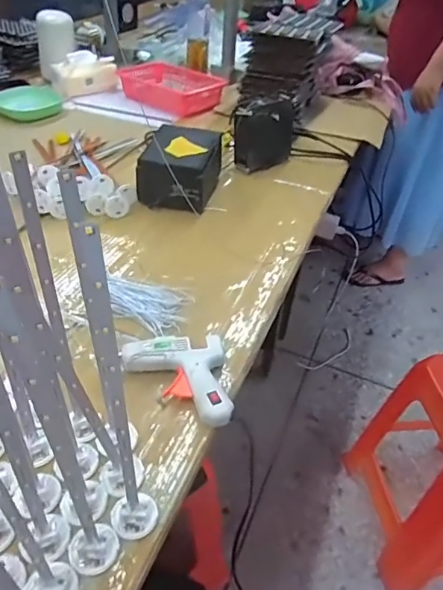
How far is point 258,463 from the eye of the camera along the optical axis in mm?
1336

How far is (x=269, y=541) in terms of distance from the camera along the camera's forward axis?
1201mm

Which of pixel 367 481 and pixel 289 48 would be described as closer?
pixel 289 48

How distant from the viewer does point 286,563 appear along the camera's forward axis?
1.156m

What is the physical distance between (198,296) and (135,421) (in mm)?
271

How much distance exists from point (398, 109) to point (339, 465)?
104.6 cm

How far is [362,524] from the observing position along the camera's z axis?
118.9cm

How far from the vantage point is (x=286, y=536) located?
120.2 centimetres

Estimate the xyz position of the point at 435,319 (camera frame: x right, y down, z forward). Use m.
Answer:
(0.854, 0.100, 1.885)

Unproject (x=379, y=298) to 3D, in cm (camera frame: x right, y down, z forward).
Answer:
(64.4, 1.4, 192.4)

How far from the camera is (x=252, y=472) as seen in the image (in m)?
1.313

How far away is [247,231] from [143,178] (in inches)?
7.68

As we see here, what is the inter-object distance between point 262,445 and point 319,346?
48.7cm

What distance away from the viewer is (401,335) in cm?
180.3

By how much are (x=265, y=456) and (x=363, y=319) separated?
28.66 inches

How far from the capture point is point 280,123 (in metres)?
0.943

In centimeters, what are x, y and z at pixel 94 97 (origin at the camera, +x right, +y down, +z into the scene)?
(-31.9, -49.6, 118.5)

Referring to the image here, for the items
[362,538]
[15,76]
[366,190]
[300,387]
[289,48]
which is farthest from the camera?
[366,190]

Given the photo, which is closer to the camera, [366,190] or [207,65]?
[207,65]

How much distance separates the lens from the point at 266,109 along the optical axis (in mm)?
953

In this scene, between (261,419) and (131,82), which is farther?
(261,419)

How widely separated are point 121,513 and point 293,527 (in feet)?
3.137

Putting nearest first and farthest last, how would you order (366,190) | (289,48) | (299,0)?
(289,48)
(366,190)
(299,0)
